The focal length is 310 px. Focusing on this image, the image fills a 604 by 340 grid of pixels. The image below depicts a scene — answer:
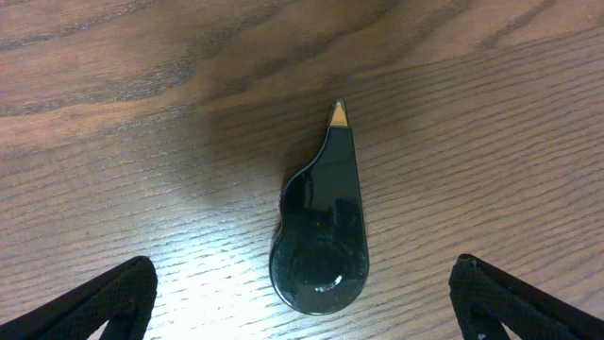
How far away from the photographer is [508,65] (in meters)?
0.16

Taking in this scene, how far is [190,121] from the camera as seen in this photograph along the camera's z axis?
0.15m

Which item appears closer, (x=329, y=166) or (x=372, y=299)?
(x=329, y=166)

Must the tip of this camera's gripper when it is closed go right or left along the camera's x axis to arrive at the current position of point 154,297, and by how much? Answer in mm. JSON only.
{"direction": "left", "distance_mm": 46}

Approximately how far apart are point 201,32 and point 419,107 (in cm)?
11.2

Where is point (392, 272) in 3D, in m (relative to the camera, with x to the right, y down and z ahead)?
(0.049, 0.054, 0.160)

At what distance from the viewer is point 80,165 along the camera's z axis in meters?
0.14

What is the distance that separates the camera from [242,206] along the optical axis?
151mm

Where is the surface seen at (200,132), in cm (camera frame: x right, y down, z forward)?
(-4.7, -1.7, 14.7)

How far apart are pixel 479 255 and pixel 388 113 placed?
0.09m

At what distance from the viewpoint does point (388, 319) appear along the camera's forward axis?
16.2 centimetres

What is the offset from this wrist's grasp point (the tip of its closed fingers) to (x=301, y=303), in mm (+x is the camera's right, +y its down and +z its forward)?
(1, 26, 44)

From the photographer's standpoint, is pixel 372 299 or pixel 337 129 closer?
pixel 337 129

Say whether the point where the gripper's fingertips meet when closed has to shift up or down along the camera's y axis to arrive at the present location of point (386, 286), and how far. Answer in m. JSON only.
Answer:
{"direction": "down", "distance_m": 0.027}

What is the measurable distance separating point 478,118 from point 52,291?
0.23m

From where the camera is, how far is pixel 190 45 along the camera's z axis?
0.14m

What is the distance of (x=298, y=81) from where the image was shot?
148mm

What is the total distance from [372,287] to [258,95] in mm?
114

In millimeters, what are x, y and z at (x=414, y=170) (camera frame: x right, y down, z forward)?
(59, 1, 156)

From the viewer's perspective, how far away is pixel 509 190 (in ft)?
0.53

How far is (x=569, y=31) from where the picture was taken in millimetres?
157

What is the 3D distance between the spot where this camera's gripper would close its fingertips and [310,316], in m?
0.08

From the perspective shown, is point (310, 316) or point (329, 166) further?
point (310, 316)

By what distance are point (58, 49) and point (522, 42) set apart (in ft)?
0.74

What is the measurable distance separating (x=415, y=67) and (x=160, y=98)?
125 millimetres
